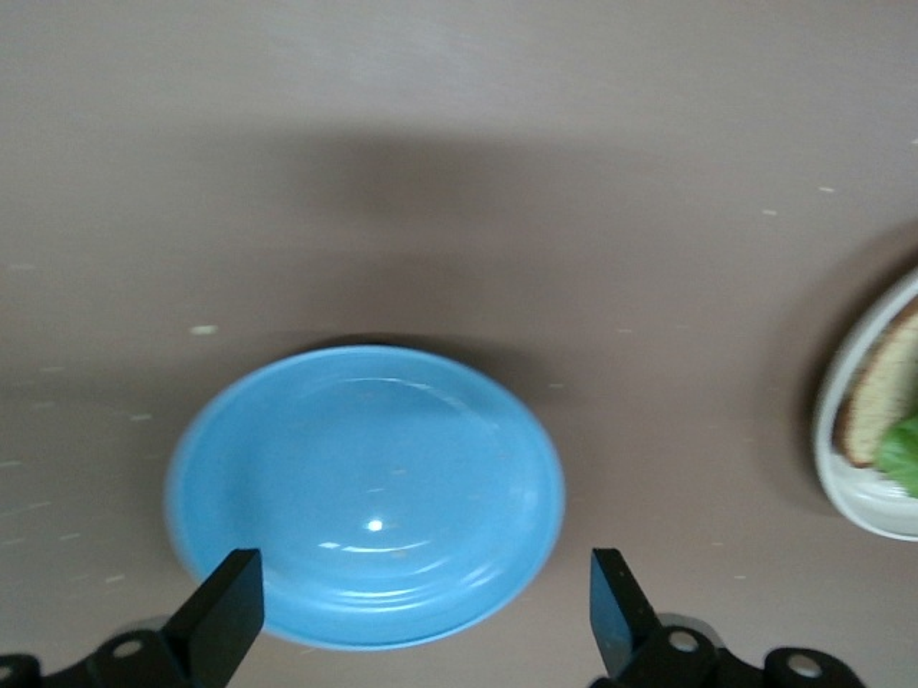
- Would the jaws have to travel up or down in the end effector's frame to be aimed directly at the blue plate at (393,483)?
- Go down.
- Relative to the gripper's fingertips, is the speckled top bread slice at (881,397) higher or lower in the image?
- The speckled top bread slice at (881,397) is higher in the image.
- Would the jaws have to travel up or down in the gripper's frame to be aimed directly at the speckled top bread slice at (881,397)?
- It's up in the gripper's frame.
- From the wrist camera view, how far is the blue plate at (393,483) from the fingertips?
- Close to 14.8 cm.
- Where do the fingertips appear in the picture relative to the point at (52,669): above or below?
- The fingertips appear above the point at (52,669) in the picture.
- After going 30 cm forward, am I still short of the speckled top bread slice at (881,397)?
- No
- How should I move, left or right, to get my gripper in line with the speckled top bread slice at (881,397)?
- Right, I think.
